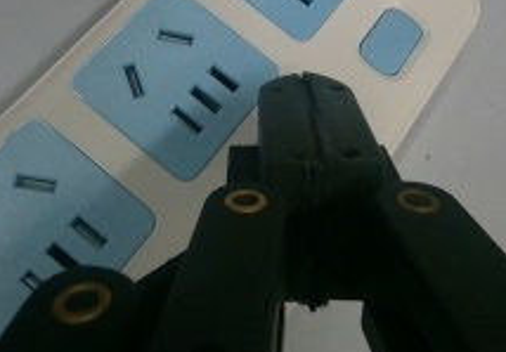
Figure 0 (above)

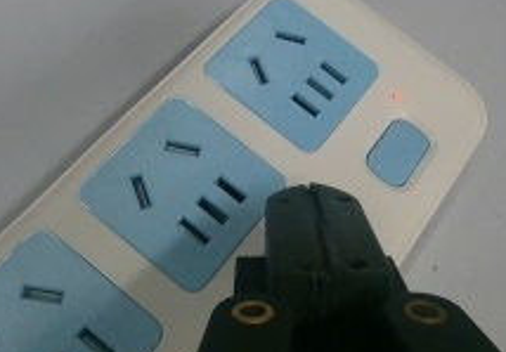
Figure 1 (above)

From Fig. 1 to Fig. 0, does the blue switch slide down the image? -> No
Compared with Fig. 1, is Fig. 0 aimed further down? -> Yes
